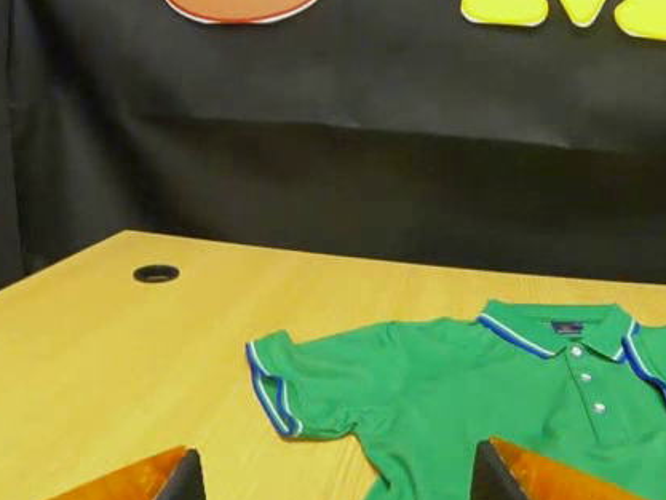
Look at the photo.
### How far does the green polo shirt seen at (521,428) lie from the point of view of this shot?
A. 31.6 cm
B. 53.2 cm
A

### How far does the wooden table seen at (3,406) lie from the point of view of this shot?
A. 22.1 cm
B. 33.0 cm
B

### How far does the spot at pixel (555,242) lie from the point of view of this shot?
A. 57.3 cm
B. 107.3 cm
A

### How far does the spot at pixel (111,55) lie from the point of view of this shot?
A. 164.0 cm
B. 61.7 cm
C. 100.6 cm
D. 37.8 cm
B

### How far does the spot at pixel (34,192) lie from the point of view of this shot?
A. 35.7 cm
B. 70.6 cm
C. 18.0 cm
B

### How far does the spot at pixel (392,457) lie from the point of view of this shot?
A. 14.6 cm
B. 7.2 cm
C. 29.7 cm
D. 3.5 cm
C

